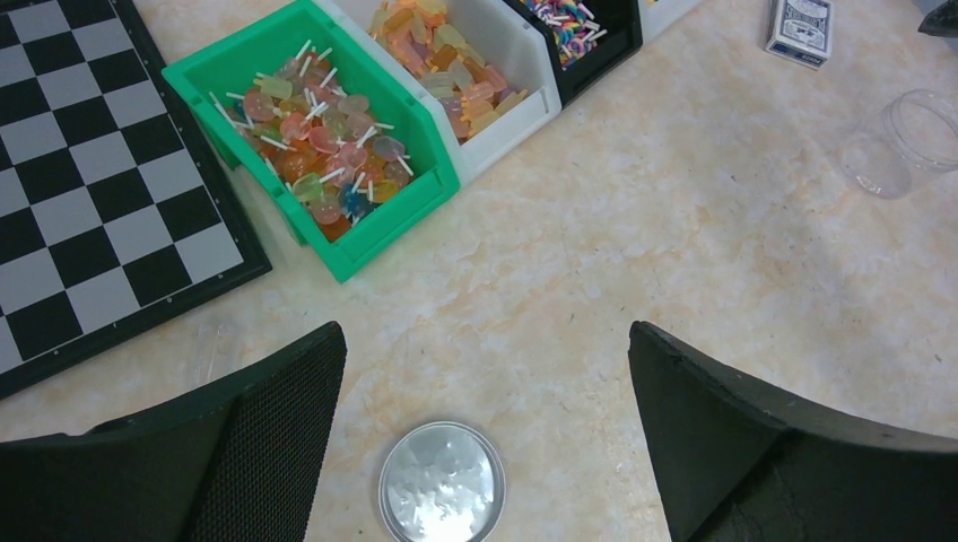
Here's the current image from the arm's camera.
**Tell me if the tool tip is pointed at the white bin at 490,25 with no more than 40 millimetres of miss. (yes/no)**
No.

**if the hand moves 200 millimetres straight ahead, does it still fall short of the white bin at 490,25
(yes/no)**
Yes.

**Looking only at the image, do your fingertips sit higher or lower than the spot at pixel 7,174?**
Lower.

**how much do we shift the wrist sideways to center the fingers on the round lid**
29 millimetres to the left.

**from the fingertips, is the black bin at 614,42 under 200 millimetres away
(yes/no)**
No.

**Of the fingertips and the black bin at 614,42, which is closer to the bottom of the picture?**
The fingertips.

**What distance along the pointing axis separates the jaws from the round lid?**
Approximately 27 millimetres.

